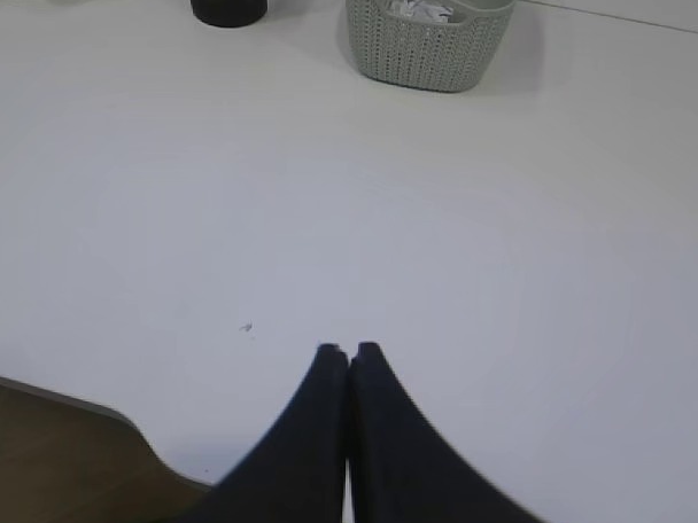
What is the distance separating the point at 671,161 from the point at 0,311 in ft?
1.76

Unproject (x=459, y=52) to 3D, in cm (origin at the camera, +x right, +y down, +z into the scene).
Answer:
(9.7, -18.4, 49.0)

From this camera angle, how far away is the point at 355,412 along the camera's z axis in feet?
0.31

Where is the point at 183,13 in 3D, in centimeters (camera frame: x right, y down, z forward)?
(-17.5, -26.3, 59.1)

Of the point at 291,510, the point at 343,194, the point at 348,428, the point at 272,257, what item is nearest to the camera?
the point at 291,510

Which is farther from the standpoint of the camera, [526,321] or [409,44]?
[409,44]

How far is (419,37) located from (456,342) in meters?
0.27

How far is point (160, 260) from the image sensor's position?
403 millimetres

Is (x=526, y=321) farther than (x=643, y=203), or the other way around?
(x=643, y=203)

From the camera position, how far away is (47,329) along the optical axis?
1.203 ft

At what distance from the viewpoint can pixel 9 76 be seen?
51.1cm

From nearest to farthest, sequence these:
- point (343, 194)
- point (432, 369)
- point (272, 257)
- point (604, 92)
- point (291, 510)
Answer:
point (291, 510), point (432, 369), point (272, 257), point (343, 194), point (604, 92)

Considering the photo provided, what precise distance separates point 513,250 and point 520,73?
0.23 metres

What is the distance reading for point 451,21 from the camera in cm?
53.0

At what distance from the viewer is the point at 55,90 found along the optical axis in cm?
50.4

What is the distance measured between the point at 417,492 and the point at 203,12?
0.61 meters

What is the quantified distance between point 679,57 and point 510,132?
0.779 feet

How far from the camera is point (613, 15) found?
2.072 feet

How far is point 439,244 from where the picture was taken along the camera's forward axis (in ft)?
1.39

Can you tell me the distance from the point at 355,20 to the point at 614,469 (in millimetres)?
403

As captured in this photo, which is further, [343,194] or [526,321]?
[343,194]

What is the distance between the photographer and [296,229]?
42.6 centimetres

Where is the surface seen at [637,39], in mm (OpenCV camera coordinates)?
(311, -240, 603)
